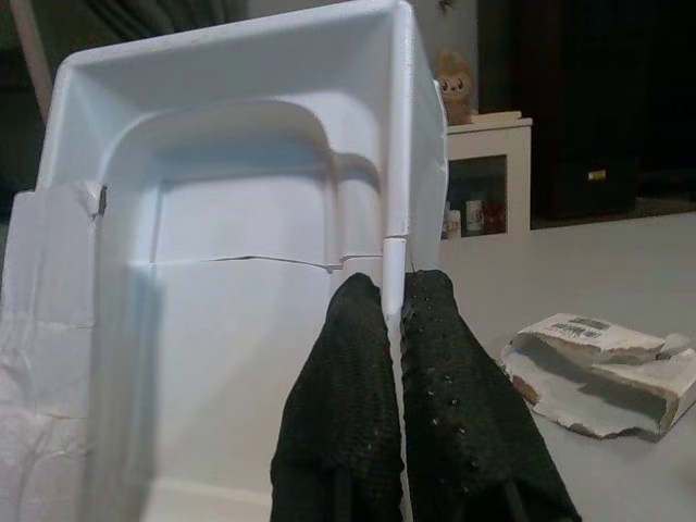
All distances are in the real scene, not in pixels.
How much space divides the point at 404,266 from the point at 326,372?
3.3 centimetres

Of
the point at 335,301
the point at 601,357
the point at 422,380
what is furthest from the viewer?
the point at 601,357

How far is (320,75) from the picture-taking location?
4.69 inches

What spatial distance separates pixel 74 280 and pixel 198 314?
0.04 m

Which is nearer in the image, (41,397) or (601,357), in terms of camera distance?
(41,397)

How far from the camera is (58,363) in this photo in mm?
111

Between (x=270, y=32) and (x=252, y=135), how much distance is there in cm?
3.2

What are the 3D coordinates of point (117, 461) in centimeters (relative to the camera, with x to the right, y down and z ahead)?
(-6.5, 5.7, 12.3)

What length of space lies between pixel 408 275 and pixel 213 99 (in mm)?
81

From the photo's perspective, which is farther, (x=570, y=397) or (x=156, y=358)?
(x=570, y=397)

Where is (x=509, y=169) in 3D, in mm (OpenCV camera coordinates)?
(382, -220, 1049)

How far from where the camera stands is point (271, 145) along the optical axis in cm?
13.7

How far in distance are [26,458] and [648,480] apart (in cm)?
25.6

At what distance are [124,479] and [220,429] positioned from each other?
3.0cm

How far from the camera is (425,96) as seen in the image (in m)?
0.11

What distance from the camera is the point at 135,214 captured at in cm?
14.2

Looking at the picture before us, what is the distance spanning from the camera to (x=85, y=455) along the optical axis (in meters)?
0.11

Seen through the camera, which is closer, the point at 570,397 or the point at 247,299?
the point at 247,299

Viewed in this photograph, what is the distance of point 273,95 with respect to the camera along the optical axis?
125 millimetres

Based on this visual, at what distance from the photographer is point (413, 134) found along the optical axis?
0.342 ft

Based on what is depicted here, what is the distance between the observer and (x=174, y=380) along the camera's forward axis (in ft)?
0.44

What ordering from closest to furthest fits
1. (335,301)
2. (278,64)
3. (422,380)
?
1. (422,380)
2. (335,301)
3. (278,64)

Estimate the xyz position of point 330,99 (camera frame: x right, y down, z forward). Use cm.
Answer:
(-0.5, -4.5, 12.2)
